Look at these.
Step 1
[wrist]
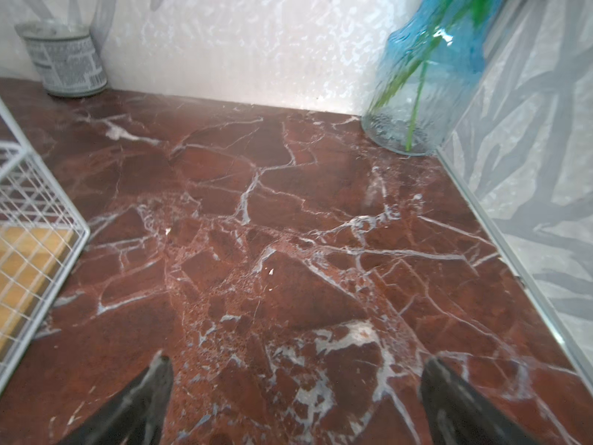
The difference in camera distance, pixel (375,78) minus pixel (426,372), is 33 cm.
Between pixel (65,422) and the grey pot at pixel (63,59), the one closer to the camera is pixel (65,422).
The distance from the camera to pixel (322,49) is 39 cm.
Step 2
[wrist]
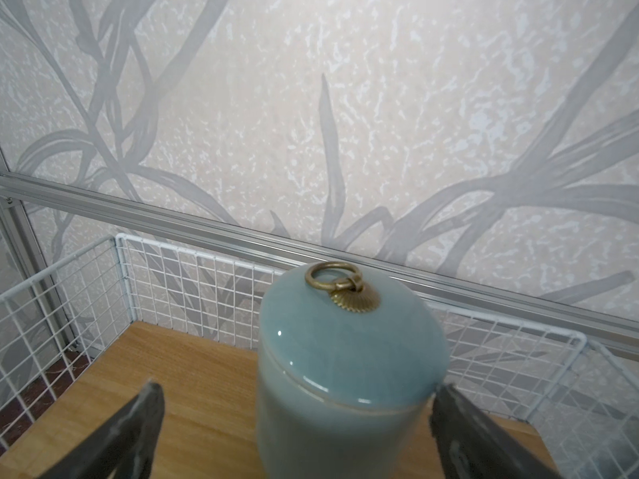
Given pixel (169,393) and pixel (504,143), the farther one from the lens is pixel (504,143).
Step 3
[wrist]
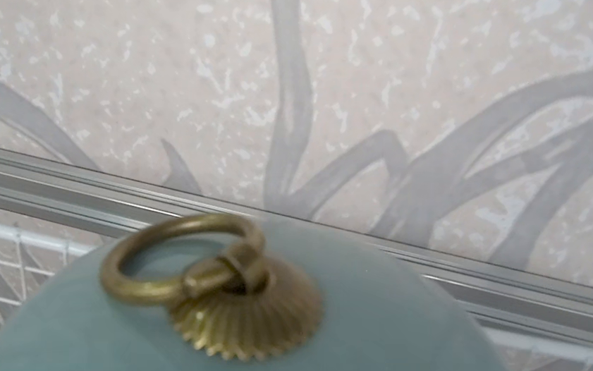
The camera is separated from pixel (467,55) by 30 cm.
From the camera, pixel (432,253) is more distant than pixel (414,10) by 5 cm.
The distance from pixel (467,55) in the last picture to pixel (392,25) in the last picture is 5 cm.
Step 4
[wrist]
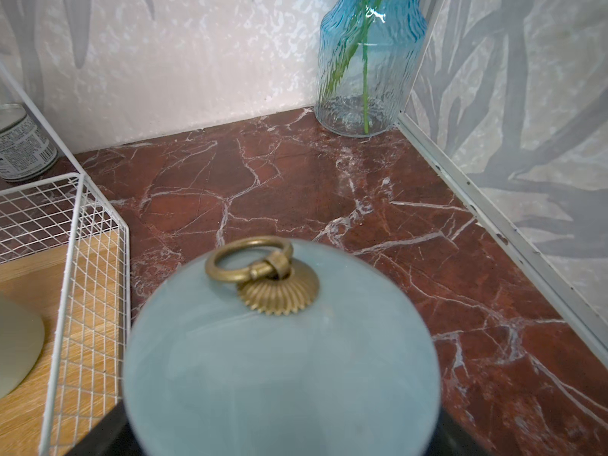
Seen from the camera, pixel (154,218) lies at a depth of 28 cm.
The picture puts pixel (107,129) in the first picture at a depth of 31 cm.
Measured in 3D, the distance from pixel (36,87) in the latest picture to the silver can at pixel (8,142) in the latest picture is 8 cm.
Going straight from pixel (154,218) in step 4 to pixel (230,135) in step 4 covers 16 cm.
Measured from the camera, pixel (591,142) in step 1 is 27 cm away.
